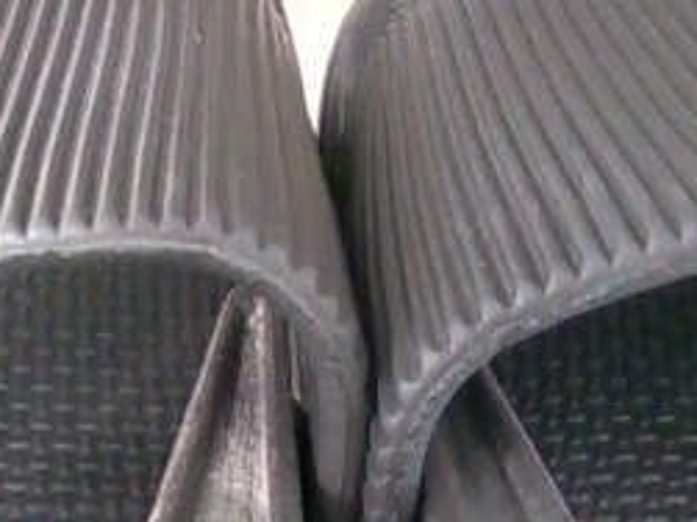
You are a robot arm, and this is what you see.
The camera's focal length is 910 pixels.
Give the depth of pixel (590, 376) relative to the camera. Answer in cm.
~14.7cm
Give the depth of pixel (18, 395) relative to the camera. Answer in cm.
~13.4cm
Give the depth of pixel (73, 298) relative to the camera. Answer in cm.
~14.2cm
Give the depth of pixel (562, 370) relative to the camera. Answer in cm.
~14.7cm
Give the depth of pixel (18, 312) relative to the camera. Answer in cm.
~14.0cm
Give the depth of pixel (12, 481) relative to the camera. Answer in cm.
~12.8cm
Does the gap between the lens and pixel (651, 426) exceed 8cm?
yes
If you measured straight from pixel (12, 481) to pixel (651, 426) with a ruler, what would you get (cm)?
~9.9cm
